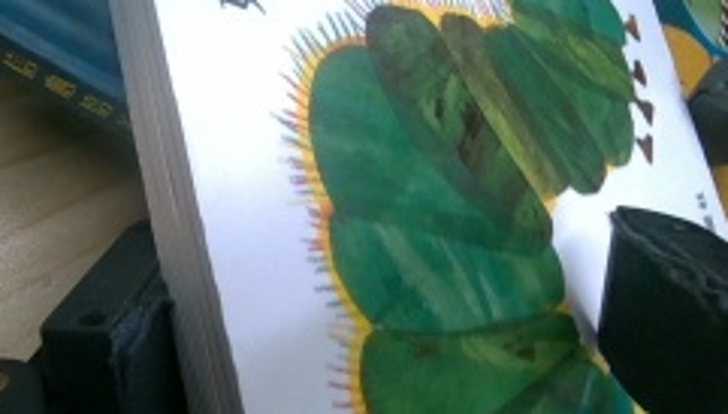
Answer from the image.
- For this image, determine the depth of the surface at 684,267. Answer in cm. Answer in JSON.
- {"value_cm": 7.7}
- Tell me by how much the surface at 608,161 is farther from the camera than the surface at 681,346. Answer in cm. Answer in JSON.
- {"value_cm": 3.8}
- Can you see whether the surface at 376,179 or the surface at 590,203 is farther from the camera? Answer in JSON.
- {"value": "surface at 590,203"}
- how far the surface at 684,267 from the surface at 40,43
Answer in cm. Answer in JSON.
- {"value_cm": 8.1}
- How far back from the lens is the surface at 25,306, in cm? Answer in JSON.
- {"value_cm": 9.4}
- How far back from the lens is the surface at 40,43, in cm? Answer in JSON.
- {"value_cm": 7.8}
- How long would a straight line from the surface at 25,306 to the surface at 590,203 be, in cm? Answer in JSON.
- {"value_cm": 8.8}
